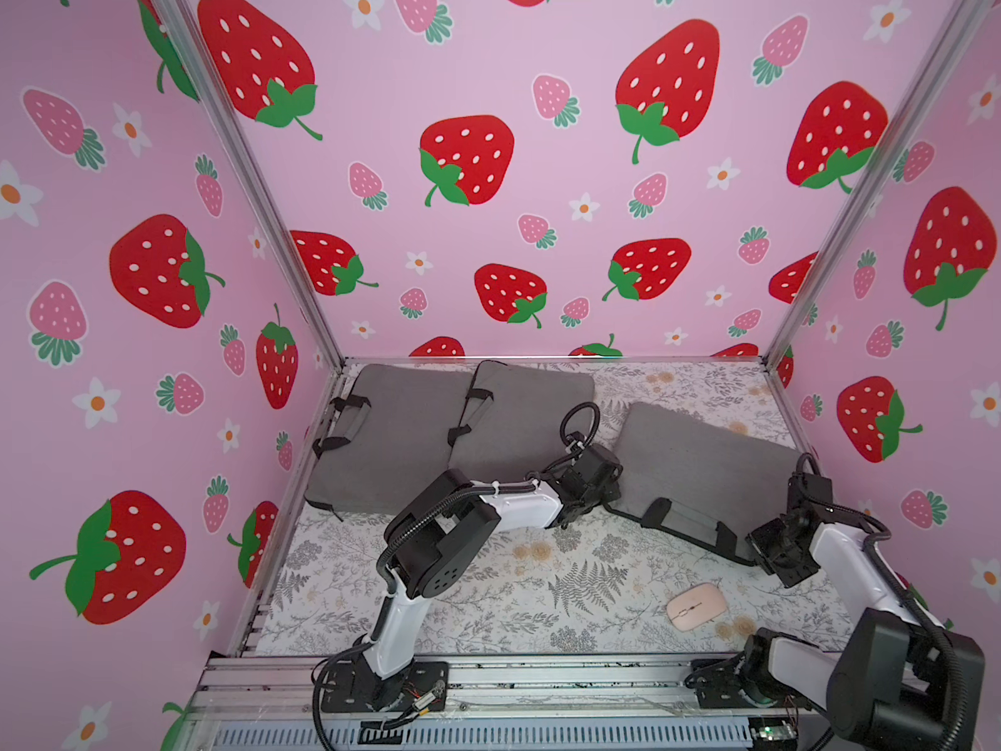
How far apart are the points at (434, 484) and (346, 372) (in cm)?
79.1
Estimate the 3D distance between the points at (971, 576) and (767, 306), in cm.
68.2
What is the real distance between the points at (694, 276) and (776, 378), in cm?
41.1
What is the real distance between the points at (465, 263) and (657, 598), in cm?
81.5
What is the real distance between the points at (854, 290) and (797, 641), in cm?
72.0
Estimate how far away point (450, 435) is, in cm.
101.6
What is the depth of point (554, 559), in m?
0.897
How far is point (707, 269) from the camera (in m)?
1.077
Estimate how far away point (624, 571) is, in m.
0.878
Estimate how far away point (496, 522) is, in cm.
53.5
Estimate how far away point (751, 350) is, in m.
1.270
